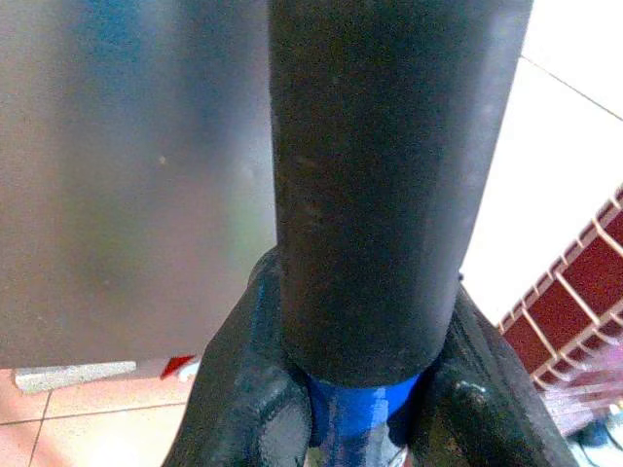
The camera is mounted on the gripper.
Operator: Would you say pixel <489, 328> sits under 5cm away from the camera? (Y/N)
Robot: N.
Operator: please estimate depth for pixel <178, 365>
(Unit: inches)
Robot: 33.2
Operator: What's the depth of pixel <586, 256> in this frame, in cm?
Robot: 30.0
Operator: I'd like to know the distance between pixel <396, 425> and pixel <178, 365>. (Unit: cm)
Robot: 87.3
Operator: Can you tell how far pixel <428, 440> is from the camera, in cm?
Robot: 6.5
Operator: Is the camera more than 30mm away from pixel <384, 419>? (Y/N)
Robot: Y.
